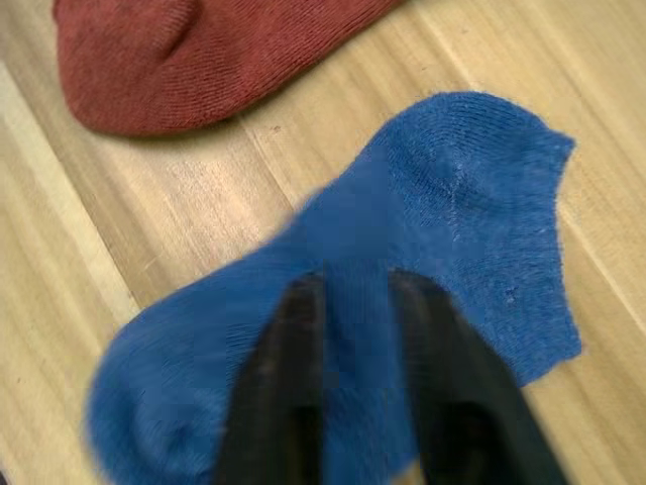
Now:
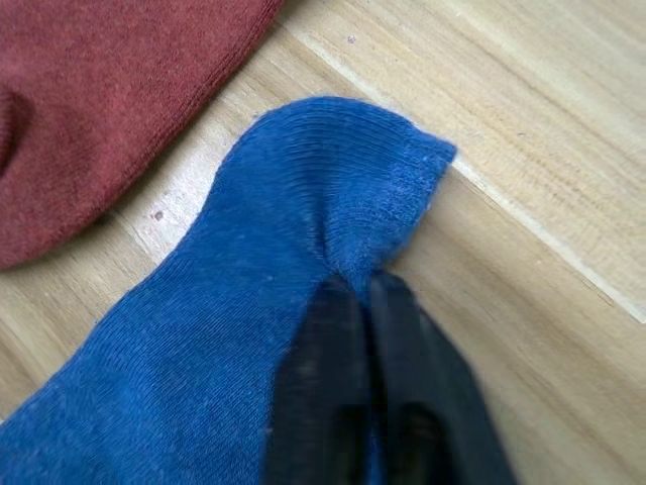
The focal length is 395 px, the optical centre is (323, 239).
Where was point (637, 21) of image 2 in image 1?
out of view
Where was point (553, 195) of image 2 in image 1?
[587, 199]
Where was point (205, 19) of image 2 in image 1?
out of view
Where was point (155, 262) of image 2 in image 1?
[268, 165]
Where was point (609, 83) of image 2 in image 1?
out of view
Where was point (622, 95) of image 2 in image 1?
out of view
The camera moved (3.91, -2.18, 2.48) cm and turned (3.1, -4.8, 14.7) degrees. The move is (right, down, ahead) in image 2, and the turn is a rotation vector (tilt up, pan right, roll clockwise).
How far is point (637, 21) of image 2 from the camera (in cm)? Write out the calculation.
In image 1: out of view, so can't triangulate
Depth by eye ≈ 13.3 cm
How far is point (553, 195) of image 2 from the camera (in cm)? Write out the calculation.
In image 1: (587, 199)
Lens distortion: small
Without the rotation = (587, 199) rotated by (-3.1, 4.8, -14.7) degrees = (617, 145)
Disparity in x = 617 - 553 = 64 px
Pixels from centre = 617 - 323 = 294 px
Depth = (focal length × move right - pixels from centre × move ahead) / disparity = (395 × 3.91 - 294 × 2.48) / 64 = (1544.45 - 729.12) / 64 = 815.33 / 64 = 12.7 cm
